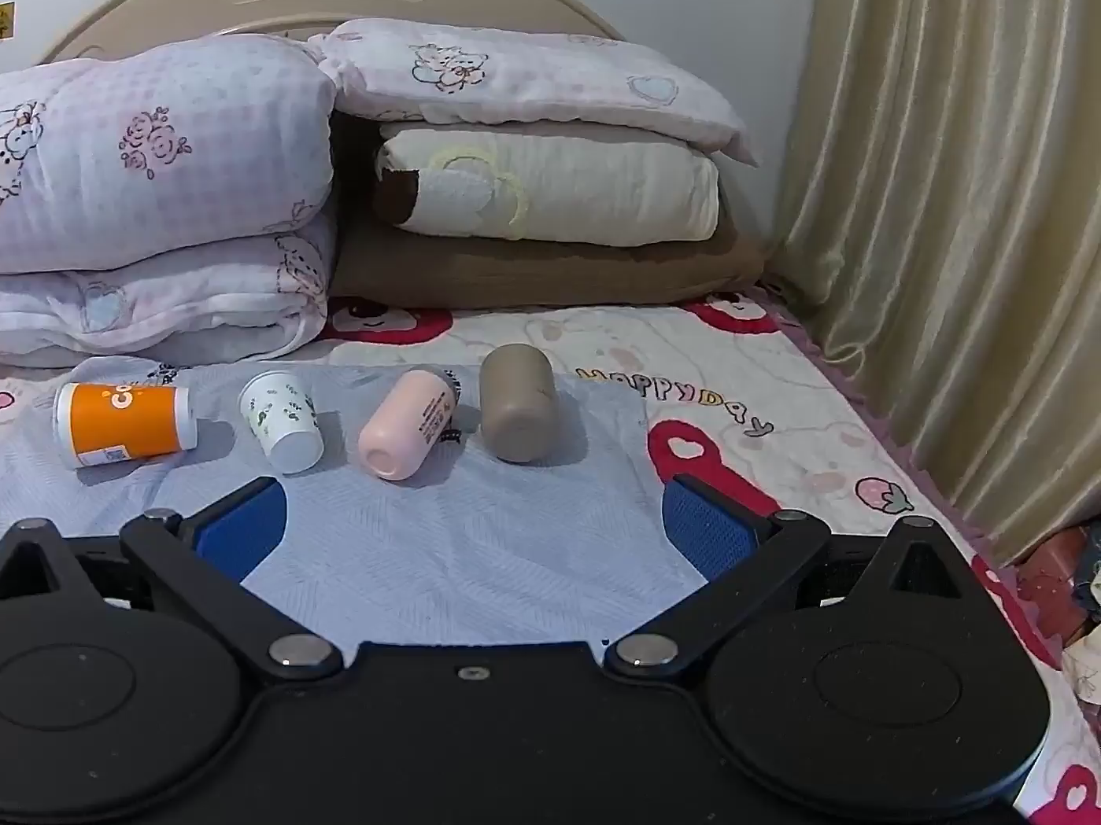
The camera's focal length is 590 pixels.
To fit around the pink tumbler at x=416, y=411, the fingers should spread 6.1 cm.
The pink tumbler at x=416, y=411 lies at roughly 52.7 cm from the camera.
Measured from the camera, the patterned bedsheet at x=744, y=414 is 68.3 cm away.
